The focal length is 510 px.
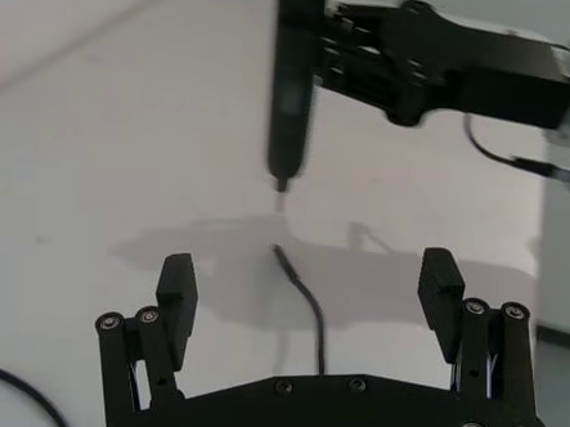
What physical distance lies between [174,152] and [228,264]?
17.3 centimetres

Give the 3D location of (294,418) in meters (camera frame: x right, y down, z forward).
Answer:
(0.002, 0.044, 0.107)

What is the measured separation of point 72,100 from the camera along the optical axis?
0.555 m

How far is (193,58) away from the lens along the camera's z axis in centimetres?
69.6

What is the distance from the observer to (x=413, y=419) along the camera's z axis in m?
0.105

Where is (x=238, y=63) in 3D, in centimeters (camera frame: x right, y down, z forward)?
(-6.4, -20.6, 70.7)

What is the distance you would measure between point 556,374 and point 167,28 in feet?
4.228

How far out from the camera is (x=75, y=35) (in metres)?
0.588

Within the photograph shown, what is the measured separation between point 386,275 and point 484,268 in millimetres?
87

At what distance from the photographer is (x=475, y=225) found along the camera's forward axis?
465 millimetres

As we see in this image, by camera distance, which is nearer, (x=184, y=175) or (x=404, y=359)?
(x=404, y=359)

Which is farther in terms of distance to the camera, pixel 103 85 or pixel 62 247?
pixel 103 85

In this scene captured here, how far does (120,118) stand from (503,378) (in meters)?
0.510

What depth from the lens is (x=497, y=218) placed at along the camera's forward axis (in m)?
0.476

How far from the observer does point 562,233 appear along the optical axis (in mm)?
1164

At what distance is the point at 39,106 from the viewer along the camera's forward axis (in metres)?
0.529

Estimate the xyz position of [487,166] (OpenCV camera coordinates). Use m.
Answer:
(0.218, -0.051, 0.545)

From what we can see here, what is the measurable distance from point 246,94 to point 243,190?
0.197 meters

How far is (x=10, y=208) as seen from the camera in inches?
16.65

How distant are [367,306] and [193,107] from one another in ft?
1.115

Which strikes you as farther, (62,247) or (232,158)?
(232,158)
